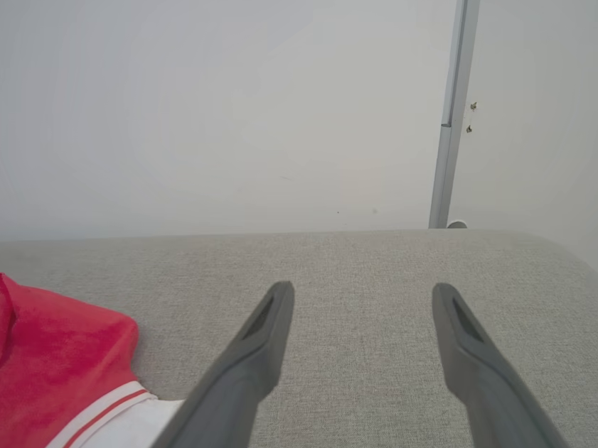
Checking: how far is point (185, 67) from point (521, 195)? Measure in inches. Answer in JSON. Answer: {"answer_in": 24.2}
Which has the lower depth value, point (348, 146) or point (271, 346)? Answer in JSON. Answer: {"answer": "point (271, 346)"}
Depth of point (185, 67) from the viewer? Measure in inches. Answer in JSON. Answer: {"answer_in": 19.8}
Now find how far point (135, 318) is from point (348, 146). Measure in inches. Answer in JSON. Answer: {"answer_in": 14.6}
